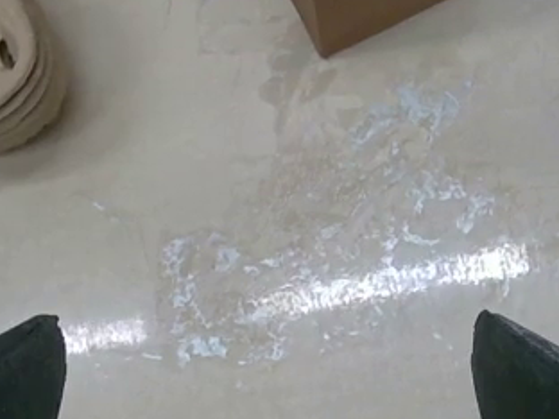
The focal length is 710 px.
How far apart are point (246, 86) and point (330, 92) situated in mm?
52

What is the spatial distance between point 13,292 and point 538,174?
1.052 feet

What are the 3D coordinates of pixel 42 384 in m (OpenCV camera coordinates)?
(-0.045, 0.033, 0.132)

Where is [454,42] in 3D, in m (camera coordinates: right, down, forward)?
(0.105, -0.100, 0.429)

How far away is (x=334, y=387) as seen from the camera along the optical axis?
392mm

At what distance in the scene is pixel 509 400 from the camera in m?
0.123

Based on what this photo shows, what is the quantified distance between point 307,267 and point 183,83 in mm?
141

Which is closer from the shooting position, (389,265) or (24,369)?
(24,369)

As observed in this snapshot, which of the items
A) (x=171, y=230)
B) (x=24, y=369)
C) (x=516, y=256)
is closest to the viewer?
(x=24, y=369)

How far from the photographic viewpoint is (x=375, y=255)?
0.405 meters

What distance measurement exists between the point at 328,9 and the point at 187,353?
207mm

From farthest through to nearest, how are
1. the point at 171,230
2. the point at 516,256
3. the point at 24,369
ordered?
the point at 171,230 → the point at 516,256 → the point at 24,369

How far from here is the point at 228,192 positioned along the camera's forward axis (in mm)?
426

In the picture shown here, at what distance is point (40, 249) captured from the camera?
1.425 ft

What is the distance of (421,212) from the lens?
0.407 metres

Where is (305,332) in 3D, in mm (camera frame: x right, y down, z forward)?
(15, 70, 401)

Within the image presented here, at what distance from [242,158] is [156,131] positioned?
0.058m

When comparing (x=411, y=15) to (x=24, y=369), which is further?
(x=411, y=15)

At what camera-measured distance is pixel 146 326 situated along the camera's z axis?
1.359 feet

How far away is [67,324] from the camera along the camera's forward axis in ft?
1.381

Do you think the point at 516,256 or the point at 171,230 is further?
the point at 171,230

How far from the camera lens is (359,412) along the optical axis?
38.7 cm

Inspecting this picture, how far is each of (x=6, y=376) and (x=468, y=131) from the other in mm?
346
